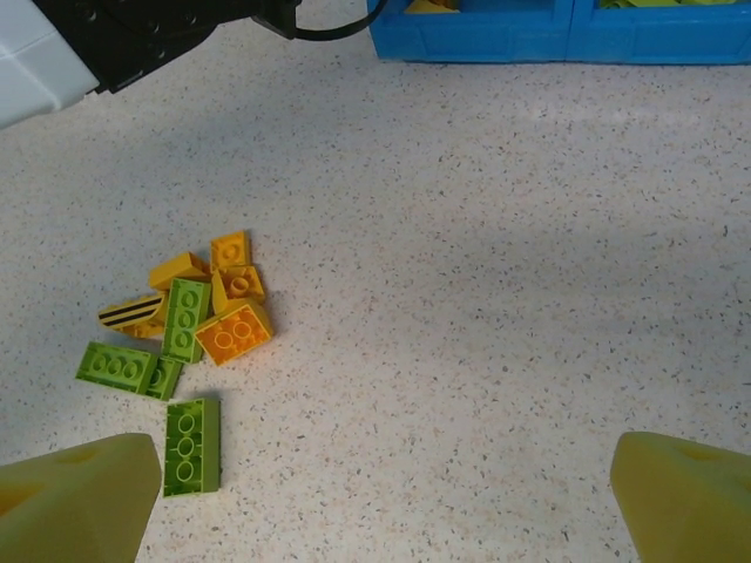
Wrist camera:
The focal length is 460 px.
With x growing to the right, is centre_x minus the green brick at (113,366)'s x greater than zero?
Yes.
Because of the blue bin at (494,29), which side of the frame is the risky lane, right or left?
Right.
